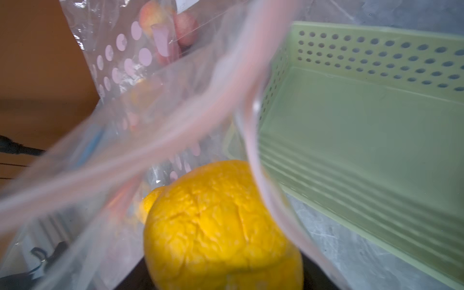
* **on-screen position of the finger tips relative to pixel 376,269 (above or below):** above
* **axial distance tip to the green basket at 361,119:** 17.0 centimeters
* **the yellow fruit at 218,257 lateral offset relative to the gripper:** left by 0.3 centimeters
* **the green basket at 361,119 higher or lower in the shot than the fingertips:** higher
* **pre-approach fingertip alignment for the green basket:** right by 19.9 centimeters; up by 0.8 centimeters
